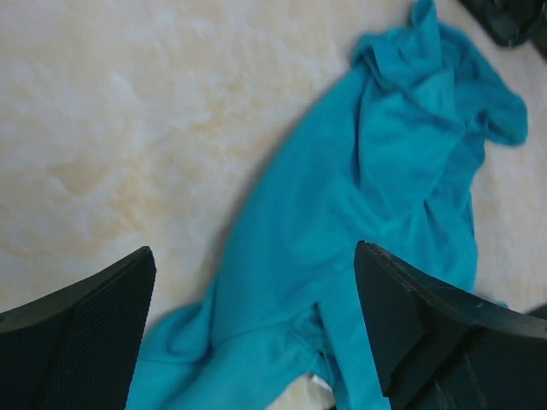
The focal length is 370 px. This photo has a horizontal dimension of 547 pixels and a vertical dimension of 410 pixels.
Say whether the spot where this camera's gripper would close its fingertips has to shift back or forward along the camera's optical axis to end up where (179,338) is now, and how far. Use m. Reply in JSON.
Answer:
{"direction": "forward", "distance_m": 0.113}

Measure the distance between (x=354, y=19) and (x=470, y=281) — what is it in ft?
1.012

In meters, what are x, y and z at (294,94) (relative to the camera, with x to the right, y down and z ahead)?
(0.019, -0.105, 0.351)

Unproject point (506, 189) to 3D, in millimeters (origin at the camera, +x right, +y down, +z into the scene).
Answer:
(298, -20, 482)

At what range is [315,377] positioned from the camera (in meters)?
0.323

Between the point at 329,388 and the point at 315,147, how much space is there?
21.7 centimetres

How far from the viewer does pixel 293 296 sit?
0.959ft

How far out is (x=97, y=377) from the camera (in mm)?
95

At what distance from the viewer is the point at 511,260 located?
47.4 cm

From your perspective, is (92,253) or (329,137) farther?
(329,137)

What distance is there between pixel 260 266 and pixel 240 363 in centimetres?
7.1

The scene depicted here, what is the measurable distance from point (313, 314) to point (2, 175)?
260 millimetres

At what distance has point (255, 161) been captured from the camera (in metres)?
0.327

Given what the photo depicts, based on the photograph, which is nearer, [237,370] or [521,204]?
[237,370]

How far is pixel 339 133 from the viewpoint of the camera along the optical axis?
36.2 centimetres

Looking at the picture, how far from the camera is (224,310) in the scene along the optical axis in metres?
0.271

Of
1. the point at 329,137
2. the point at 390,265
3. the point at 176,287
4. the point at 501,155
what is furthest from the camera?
the point at 501,155

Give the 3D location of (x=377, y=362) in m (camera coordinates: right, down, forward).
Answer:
(0.038, 0.058, 0.136)

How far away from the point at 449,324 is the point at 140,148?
0.256 metres

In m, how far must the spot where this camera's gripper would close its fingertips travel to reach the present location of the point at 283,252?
0.155

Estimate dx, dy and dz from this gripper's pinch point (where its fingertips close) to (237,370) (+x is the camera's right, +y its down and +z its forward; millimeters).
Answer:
(-20, 99, 113)

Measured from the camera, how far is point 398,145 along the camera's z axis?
385 millimetres

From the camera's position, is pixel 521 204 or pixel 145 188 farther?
pixel 521 204

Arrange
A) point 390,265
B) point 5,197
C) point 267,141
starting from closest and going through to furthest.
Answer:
point 390,265 → point 5,197 → point 267,141

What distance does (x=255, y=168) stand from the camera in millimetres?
326

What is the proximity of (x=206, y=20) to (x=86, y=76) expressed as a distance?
0.373 feet

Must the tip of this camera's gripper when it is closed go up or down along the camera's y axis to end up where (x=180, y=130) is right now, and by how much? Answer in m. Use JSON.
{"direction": "up", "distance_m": 0.080}
